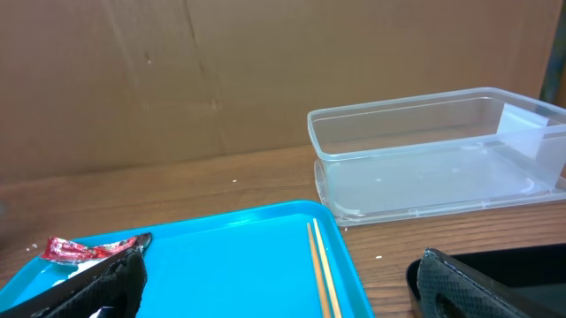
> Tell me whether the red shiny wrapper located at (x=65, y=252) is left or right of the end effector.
Left.
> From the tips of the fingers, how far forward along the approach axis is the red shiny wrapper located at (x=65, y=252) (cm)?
20.9 cm.
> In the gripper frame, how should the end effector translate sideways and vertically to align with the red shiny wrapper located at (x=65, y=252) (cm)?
Left by 27.8 cm; down by 19.2 cm.
